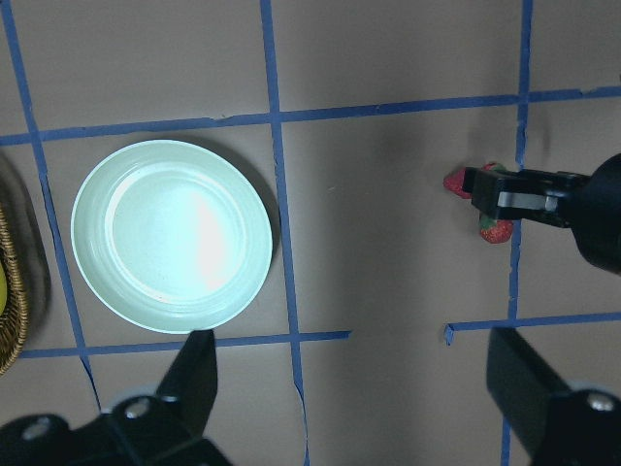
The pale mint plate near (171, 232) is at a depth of 46 centimetres.
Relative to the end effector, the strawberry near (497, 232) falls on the right.
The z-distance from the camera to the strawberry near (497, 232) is 44 centimetres.
